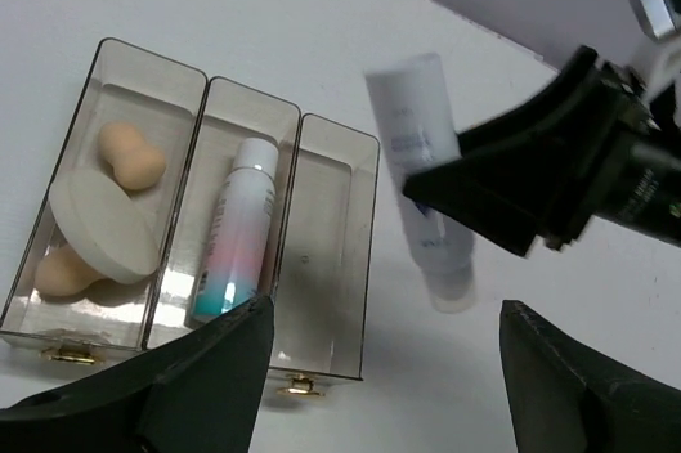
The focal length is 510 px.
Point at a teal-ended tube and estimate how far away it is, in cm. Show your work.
Position in the image: (238, 229)
Edge pixels: (212, 225), (267, 240)
Span in the image = sqrt((267 - 212)^2 + (240 - 225)^2) = 57 px
True span: about 4.4 cm
Distance from the camera = focal length * true span / span in the image = 510 * 4.4 / 57 = 39.4 cm
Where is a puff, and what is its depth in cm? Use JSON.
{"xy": [101, 223], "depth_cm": 33.1}
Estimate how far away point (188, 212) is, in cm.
42.7
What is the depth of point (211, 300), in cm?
37.6
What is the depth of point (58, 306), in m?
0.360
